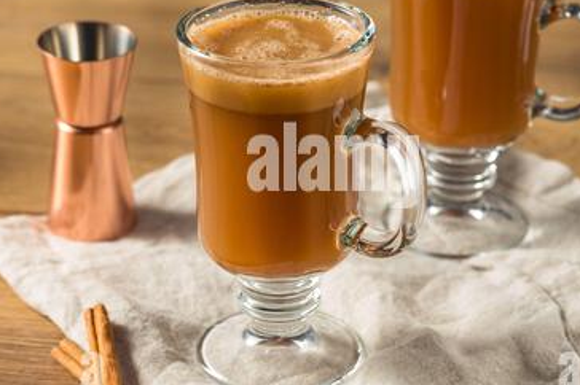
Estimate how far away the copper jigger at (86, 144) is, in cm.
69.9
